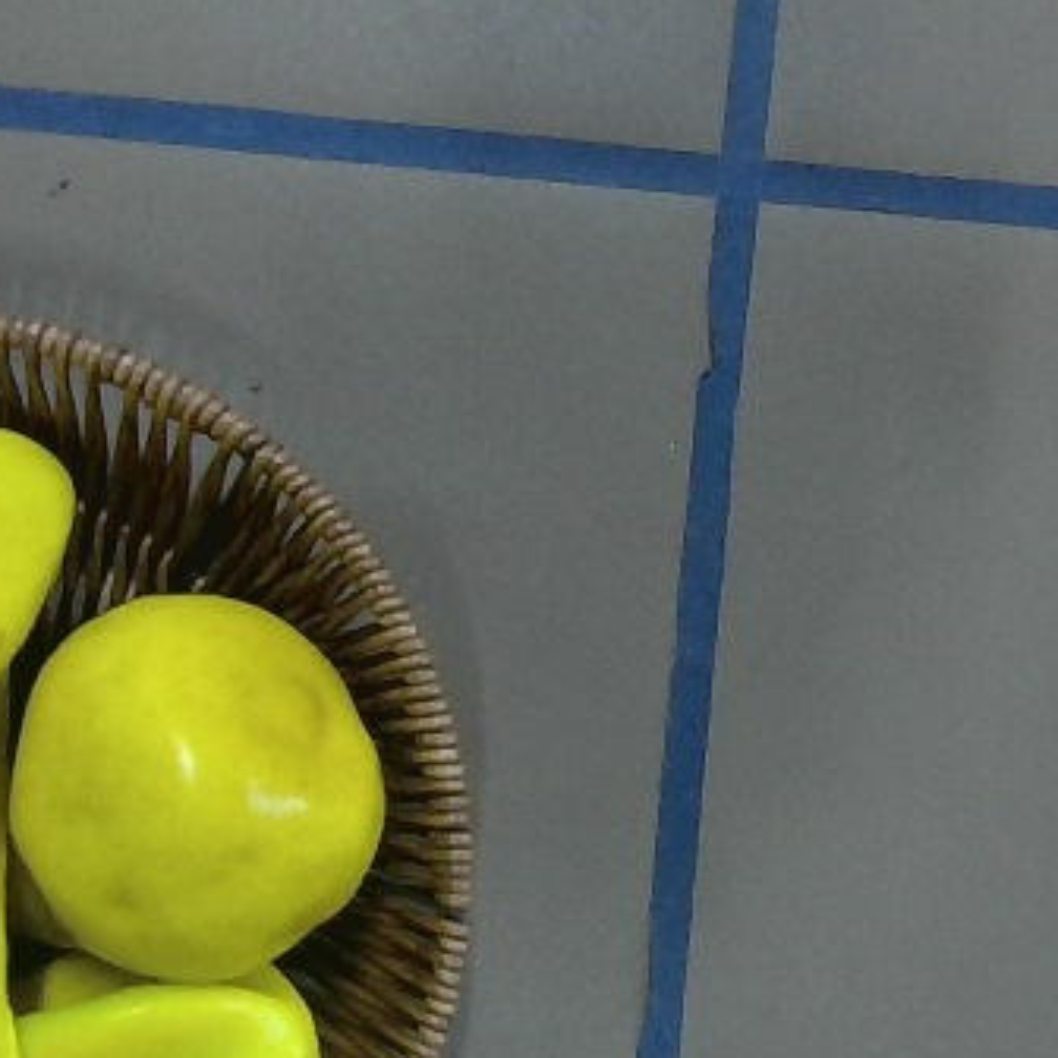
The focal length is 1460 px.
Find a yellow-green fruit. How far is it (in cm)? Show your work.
Position in the image: (199, 795)
Edges: (104, 614), (275, 955)
Size in the image = √((275 − 104)² + (955 − 614)²) = 381 px
Actual size ≈ 7.4 cm
Depth = focal length × actual size ÷ size in the image = 1460 × 7.4 ÷ 381 = 28.4 cm
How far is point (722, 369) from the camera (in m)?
0.346
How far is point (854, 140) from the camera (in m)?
0.345
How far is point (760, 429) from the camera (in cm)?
34.6
